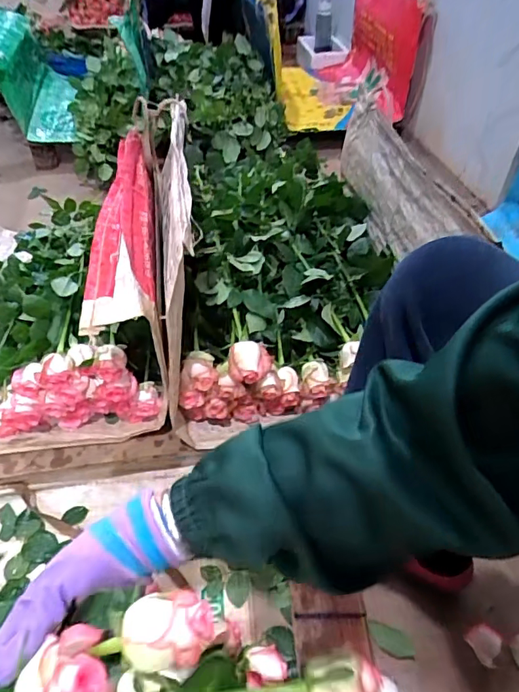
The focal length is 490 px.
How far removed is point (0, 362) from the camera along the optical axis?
73.8 centimetres

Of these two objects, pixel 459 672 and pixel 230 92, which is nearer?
pixel 459 672

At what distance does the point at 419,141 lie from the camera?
161.3cm

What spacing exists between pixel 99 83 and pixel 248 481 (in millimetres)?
1506

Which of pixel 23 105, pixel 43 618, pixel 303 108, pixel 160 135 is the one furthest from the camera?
pixel 303 108

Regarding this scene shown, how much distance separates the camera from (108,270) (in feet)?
1.98

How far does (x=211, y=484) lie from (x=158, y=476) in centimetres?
42.0

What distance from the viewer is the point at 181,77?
5.018 ft

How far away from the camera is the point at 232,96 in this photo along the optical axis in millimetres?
1456

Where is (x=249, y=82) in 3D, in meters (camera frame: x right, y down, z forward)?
(-0.030, -0.839, 1.560)

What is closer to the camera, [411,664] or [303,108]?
[411,664]

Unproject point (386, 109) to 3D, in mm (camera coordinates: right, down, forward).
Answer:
(210, -393, 813)

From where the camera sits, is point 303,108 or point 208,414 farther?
point 303,108

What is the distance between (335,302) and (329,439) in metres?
0.46

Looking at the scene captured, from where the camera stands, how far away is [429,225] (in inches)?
26.47

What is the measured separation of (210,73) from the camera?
157.2 centimetres

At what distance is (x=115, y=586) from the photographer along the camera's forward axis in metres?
0.37

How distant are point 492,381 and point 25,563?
2.114 ft

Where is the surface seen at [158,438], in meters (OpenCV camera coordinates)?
(-0.147, 0.134, 0.711)

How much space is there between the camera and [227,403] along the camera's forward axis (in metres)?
0.68

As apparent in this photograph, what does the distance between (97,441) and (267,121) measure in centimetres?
106.6

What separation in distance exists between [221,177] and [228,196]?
0.27 meters

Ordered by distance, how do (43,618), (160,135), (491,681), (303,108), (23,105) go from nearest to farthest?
(43,618)
(491,681)
(160,135)
(23,105)
(303,108)
